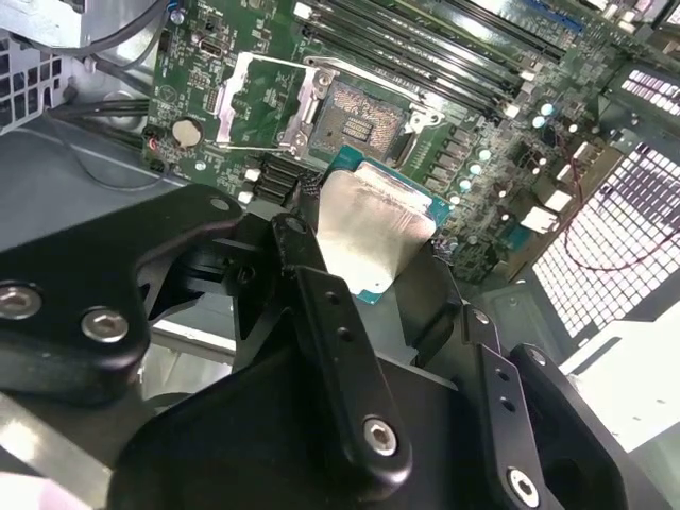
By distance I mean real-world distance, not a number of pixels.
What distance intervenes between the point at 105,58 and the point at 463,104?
0.252 metres

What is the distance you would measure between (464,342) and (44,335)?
0.286 ft

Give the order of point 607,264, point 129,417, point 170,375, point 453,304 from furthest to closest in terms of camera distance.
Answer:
point 170,375 → point 607,264 → point 453,304 → point 129,417

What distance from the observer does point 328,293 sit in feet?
0.287

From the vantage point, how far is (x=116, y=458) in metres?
0.055

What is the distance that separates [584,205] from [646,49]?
4.49 inches

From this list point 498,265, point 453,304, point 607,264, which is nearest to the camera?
point 453,304

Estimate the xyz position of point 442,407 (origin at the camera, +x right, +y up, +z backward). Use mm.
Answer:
(21, -31, -84)

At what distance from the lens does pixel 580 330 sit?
26.3 centimetres

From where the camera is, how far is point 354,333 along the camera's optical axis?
0.080 m

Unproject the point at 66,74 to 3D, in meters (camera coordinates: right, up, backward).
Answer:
(-0.193, 0.127, -0.297)

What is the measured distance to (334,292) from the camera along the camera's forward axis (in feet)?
0.289

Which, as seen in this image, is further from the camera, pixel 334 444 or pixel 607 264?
pixel 607 264

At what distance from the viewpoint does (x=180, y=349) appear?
22.4cm

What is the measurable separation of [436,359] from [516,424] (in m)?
0.032

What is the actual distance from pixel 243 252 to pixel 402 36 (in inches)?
8.72

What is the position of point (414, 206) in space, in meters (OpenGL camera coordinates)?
(0.026, 0.016, -0.143)

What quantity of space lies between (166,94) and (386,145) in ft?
0.522

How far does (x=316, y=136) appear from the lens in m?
0.304

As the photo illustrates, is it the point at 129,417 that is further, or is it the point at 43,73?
the point at 43,73

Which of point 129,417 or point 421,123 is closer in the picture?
point 129,417

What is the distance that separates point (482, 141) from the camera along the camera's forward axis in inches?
12.05

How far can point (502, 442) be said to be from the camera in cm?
7.3
